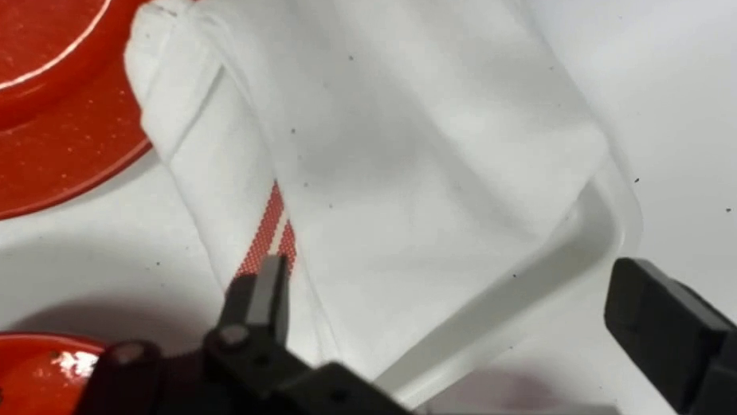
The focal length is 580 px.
In terms of distance to the camera, which is greater: the surface at (286, 313) or the surface at (241, 131)? Answer: the surface at (241, 131)
How far away does the surface at (492, 401) sit from the point where this was shot (cm)? No need to be exact. Answer: 31 cm
From the camera, how far is the surface at (529, 361) (cm)? No need to be exact. Answer: 31 cm
Let me know the depth of the surface at (168, 115). [cm] No need to be exact. Answer: 20 cm
From where this photo was taken, how far away is the surface at (64, 135) (cm)? No need to be exact. Answer: 23 cm
What's the range from the camera to the surface at (254, 201) (cm)? No need to be exact. Answer: 21 cm
